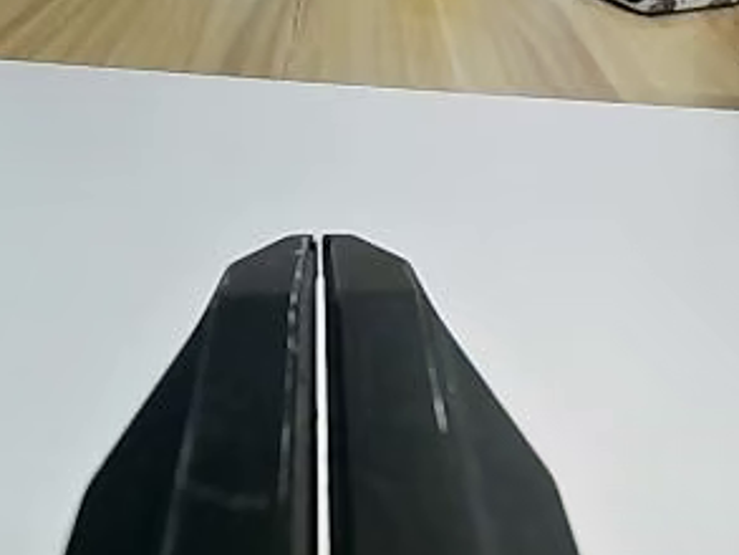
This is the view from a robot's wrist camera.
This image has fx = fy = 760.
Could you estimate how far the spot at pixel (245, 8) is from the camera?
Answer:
Close to 42.6cm.
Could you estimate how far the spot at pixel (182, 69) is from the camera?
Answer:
Close to 35.8cm.
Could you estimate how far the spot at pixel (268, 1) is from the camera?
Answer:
Close to 44.2cm.
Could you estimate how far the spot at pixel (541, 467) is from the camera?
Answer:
Close to 6.4cm.
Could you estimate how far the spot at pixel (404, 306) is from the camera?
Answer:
Close to 7.6cm.
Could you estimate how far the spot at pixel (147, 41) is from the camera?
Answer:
Close to 37.6cm.
